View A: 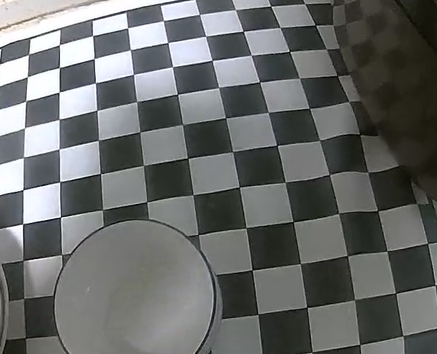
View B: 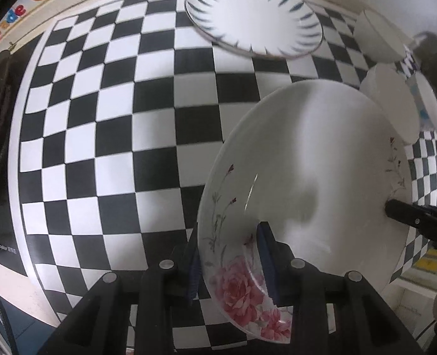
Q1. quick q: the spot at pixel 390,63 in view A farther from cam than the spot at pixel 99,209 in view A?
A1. nope

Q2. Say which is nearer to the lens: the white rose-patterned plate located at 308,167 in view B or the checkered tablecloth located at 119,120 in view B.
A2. In the comparison between the white rose-patterned plate located at 308,167 in view B and the checkered tablecloth located at 119,120 in view B, the closer to the camera is the white rose-patterned plate.

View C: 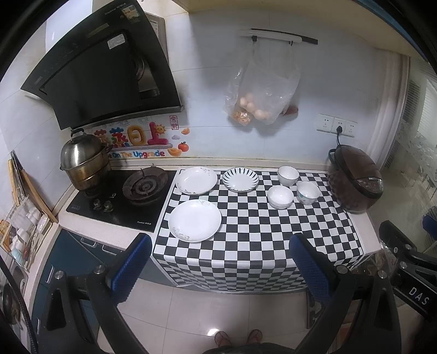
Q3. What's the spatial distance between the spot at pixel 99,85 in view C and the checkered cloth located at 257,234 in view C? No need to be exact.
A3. The spot at pixel 99,85 in view C and the checkered cloth located at 257,234 in view C are 90 cm apart.

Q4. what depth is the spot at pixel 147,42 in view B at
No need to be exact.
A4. The spot at pixel 147,42 in view B has a depth from the camera of 22 cm.

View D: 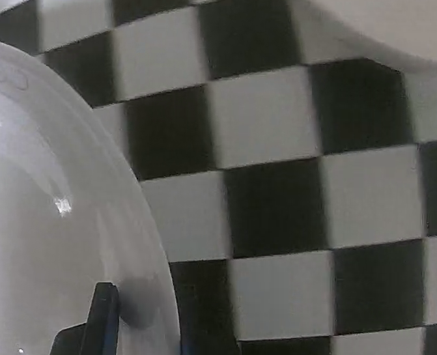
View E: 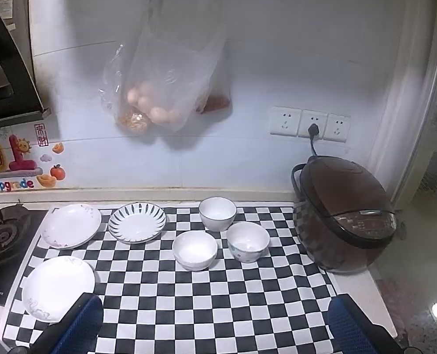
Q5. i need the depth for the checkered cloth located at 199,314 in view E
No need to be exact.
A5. In camera coordinates, the checkered cloth located at 199,314 in view E has a depth of 58 cm.

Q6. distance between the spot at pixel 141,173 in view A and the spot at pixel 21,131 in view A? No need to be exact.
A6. Going straight from the spot at pixel 141,173 in view A to the spot at pixel 21,131 in view A covers 16 cm.

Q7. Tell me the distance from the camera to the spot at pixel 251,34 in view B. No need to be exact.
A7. The camera sees the spot at pixel 251,34 in view B at a depth of 23 cm.

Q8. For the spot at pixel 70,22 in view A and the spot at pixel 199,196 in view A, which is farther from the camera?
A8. Of the spot at pixel 70,22 in view A and the spot at pixel 199,196 in view A, the one with the larger depth is the spot at pixel 70,22 in view A.

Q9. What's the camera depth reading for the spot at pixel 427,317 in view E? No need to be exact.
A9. The spot at pixel 427,317 in view E has a depth from the camera of 58 cm.

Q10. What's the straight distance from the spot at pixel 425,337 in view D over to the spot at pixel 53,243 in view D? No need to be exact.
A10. In the real scene, the spot at pixel 425,337 in view D and the spot at pixel 53,243 in view D are separated by 17 cm, point to point.

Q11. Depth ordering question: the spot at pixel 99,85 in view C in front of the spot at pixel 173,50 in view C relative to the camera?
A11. yep

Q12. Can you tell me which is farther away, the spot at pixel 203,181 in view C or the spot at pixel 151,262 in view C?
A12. Of the two, the spot at pixel 203,181 in view C and the spot at pixel 151,262 in view C, the farther is the spot at pixel 203,181 in view C.

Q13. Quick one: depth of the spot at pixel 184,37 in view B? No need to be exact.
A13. The spot at pixel 184,37 in view B sits 23 cm from the camera.

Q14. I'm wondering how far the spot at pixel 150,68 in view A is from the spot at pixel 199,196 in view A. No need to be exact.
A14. The direct distance between the spot at pixel 199,196 in view A and the spot at pixel 150,68 in view A works out to 16 cm.

